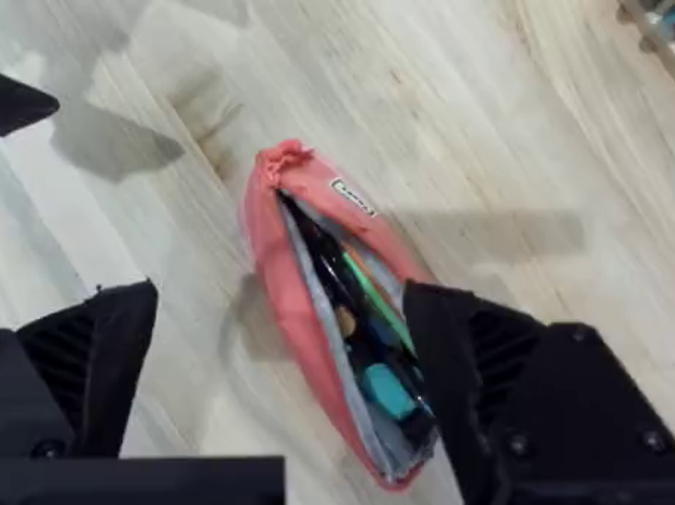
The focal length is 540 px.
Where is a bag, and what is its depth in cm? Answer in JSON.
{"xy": [337, 266], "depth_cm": 35.2}
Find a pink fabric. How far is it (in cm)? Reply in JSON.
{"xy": [291, 170], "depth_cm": 31.7}
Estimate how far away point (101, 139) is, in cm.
41.9
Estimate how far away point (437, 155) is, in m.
0.382
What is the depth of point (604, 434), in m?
0.110
